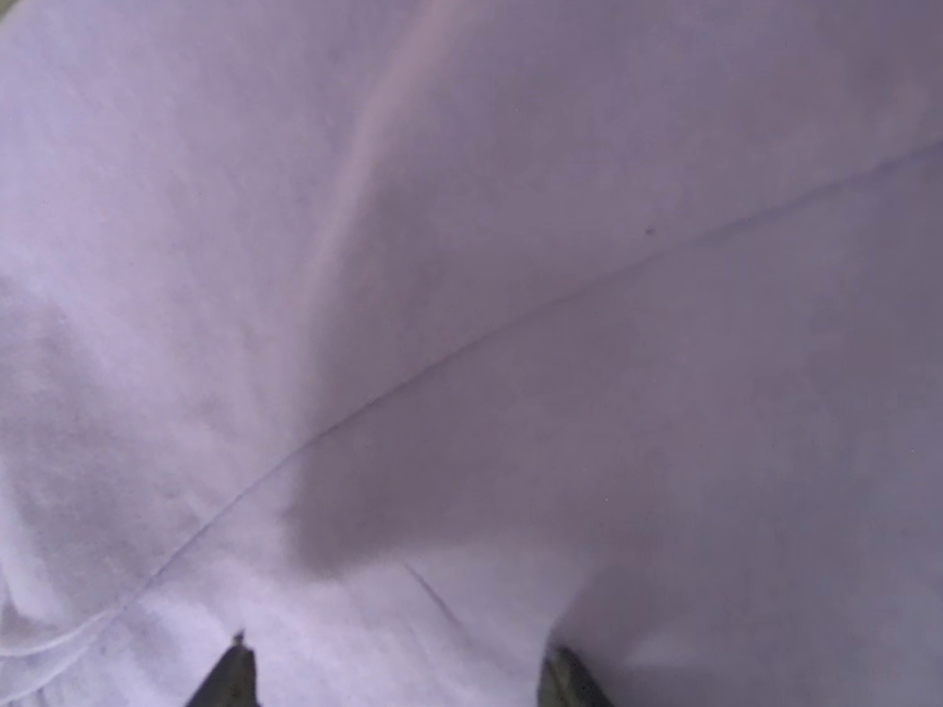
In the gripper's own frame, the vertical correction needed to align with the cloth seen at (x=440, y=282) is 5.1 cm up.
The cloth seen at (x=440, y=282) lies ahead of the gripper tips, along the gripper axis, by 2.6 cm.
